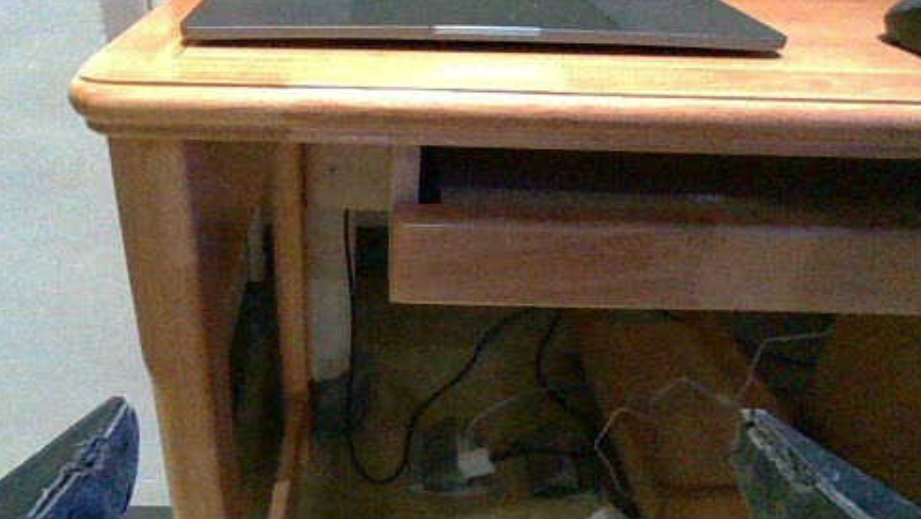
Aligning the TCP with the desk leg at [172, 184] requires a shift to the left.
To be level with the desk leg at [172, 184], the gripper must still advance 10.2 in.
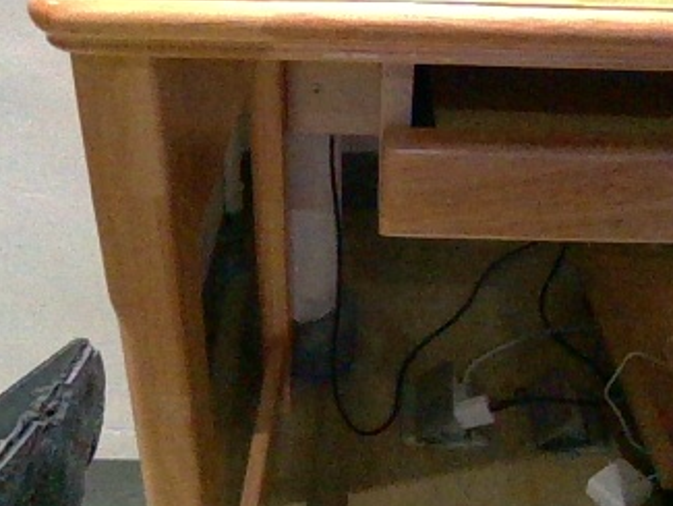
Aligning the TCP with the desk leg at [141, 108] requires a shift to the left.
To be level with the desk leg at [141, 108], the gripper must still advance 10.2 in.
